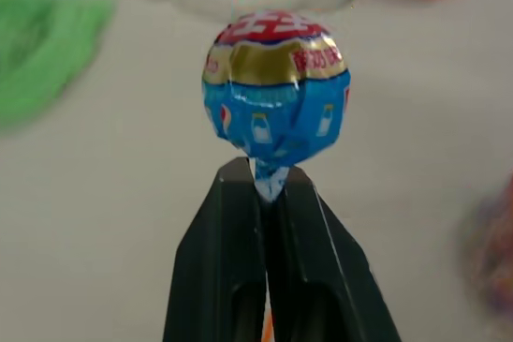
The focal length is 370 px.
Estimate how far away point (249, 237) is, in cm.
6.4
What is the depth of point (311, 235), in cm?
6.6
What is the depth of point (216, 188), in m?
0.074
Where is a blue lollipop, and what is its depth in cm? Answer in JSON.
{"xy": [276, 96], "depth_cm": 6.5}
